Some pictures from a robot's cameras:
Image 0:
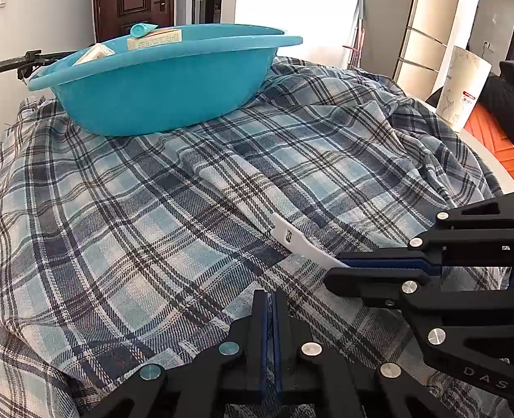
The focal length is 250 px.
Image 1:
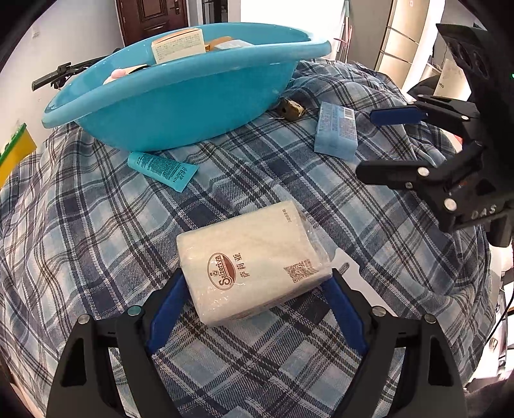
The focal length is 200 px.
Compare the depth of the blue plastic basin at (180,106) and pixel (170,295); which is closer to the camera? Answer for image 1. Pixel (170,295).
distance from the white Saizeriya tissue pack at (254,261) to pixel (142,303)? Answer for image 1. Roughly 0.081 meters.
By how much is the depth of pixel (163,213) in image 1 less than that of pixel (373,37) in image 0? 1.235 meters.
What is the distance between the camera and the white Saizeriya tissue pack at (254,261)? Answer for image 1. Roughly 0.101 meters.
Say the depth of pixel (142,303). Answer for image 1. Roughly 0.105 meters.
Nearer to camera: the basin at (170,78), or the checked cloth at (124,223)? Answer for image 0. The checked cloth.
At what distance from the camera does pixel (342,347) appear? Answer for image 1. Roughly 0.098 meters.
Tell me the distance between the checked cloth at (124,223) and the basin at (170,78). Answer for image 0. Roughly 0.119 meters.
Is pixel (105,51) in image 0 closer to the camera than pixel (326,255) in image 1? No.
